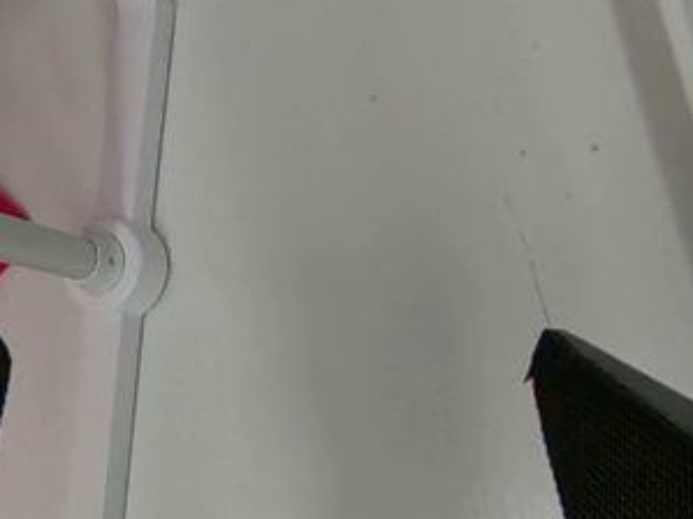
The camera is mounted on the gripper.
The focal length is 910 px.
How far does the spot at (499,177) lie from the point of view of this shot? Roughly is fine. The z-distance from the camera to the spot at (499,177) is 19 in.
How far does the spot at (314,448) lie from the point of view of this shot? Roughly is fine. The z-distance from the camera to the spot at (314,448) is 19 in.
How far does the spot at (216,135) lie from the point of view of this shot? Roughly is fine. The z-distance from the camera to the spot at (216,135) is 21 in.
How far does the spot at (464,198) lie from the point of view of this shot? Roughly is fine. The z-distance from the camera to the spot at (464,198) is 19 in.
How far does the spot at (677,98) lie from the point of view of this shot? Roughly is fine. The z-distance from the camera to the spot at (677,98) is 18 in.
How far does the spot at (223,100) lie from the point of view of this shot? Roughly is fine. The z-distance from the camera to the spot at (223,100) is 22 in.
